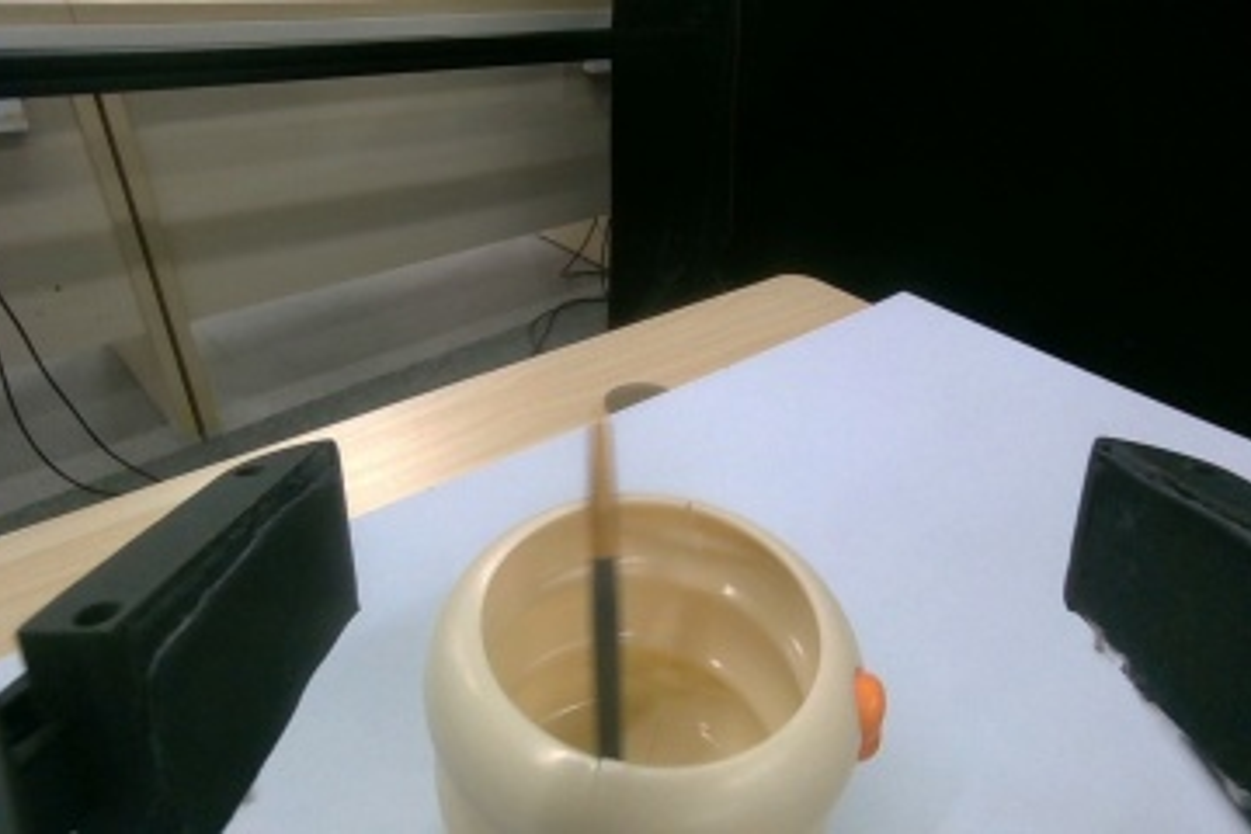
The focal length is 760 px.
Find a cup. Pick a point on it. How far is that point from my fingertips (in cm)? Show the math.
Where the fingertips would meet: pixel (696, 467), depth ≈ 11.4 cm
Cup: pixel (759, 658), depth ≈ 20.5 cm
Ahead = object depth − fingertip depth = 20.5 − 11.4 = 9.1 cm
Right of the fingertips ≈ 2.5 cm
Down from the fingertips ≈ 5.8 cm
Total distance = √(ahead² + right² + down²) = √(9.1² + 2.5² + 5.8²) = 11.1 cm
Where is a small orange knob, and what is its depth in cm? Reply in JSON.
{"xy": [863, 686], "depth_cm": 16.6}
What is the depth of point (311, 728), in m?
0.247
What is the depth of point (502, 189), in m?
1.659
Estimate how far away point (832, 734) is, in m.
0.155
